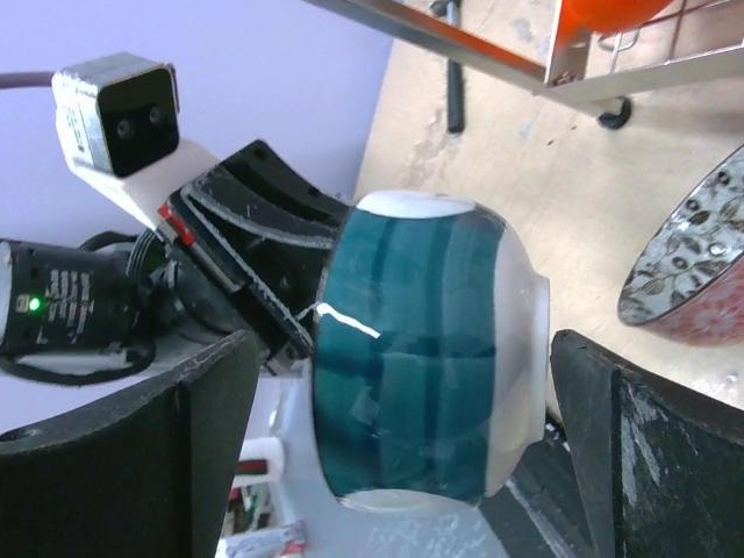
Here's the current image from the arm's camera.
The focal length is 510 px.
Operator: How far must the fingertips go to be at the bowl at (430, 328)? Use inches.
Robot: 0.7 inches
